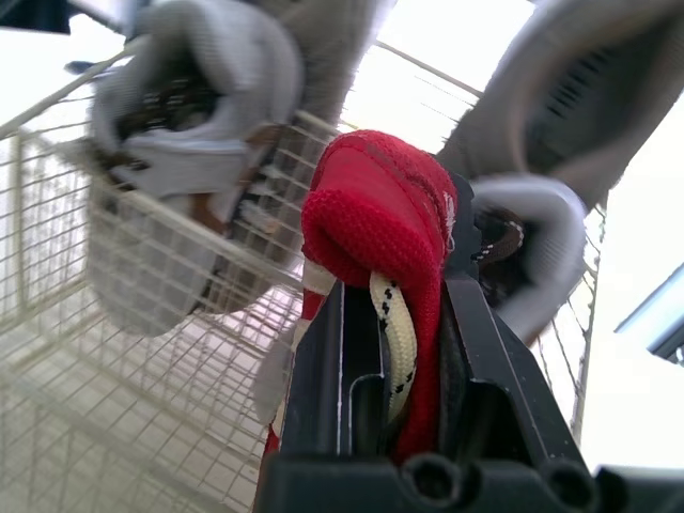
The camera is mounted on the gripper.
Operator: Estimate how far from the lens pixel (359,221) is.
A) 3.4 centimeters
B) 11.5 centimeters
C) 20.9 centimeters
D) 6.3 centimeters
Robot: D) 6.3 centimeters
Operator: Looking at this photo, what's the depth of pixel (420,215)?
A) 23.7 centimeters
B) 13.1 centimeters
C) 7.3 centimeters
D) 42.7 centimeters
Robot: C) 7.3 centimeters
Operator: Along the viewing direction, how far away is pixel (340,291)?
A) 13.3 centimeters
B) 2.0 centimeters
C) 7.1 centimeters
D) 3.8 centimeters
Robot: C) 7.1 centimeters
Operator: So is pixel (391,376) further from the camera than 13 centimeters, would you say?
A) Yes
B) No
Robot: B) No
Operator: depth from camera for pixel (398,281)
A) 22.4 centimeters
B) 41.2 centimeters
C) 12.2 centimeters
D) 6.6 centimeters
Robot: D) 6.6 centimeters
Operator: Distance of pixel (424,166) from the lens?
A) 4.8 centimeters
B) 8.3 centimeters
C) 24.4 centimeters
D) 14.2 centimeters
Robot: B) 8.3 centimeters
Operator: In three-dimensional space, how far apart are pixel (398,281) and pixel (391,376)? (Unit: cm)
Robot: 1.5 centimeters
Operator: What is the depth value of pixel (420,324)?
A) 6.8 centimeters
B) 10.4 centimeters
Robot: A) 6.8 centimeters
